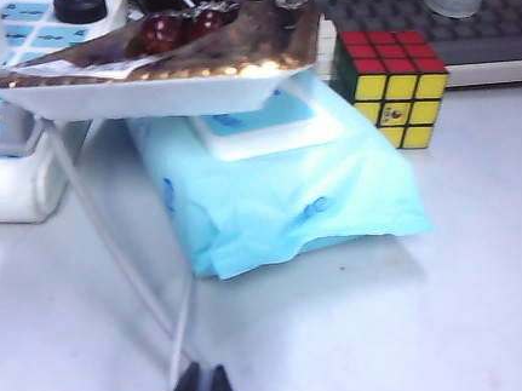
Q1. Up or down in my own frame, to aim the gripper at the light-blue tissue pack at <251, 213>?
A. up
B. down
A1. B

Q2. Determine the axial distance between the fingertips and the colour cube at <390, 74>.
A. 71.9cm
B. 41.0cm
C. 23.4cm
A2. C

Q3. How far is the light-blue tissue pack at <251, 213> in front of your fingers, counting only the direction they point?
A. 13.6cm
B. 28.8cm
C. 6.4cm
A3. A

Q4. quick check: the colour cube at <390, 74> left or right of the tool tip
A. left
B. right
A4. B

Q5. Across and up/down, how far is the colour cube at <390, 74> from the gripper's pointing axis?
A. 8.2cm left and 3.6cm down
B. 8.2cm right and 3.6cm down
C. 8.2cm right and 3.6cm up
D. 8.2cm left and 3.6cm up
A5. B

